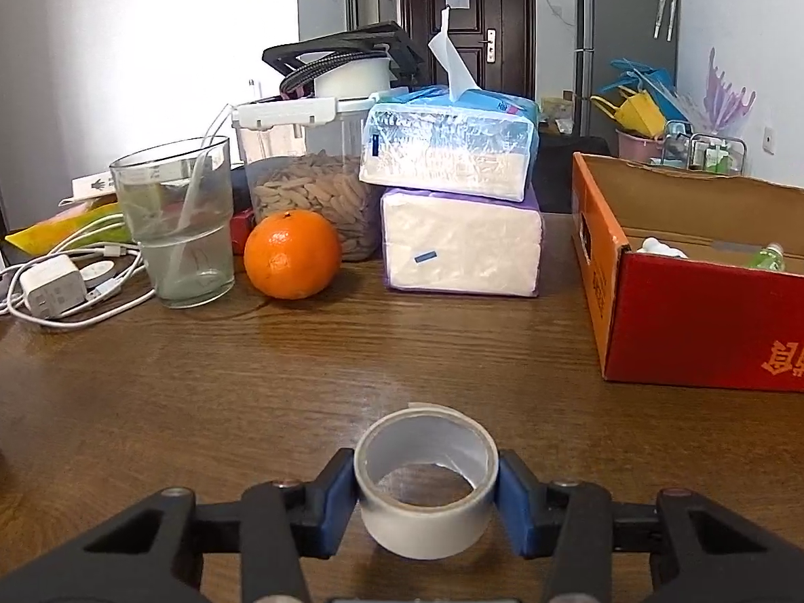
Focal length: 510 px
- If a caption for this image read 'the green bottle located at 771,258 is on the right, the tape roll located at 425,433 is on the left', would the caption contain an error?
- No
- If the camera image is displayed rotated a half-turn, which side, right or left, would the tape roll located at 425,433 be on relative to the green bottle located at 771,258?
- Right
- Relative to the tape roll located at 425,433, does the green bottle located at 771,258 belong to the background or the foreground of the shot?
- The background
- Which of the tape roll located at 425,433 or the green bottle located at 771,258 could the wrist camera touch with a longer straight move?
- The green bottle
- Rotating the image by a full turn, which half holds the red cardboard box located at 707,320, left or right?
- Right
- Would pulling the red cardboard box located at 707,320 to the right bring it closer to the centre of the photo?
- No
